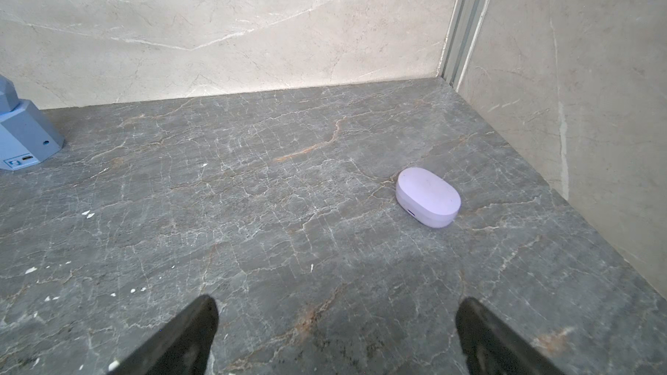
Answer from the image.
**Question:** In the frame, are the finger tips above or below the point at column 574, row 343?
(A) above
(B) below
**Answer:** (A)

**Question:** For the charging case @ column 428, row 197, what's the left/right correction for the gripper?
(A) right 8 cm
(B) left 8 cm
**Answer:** (A)

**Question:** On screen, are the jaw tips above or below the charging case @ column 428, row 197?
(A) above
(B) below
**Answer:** (B)

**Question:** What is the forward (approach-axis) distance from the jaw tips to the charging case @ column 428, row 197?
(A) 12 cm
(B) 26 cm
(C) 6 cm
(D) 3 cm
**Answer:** (A)

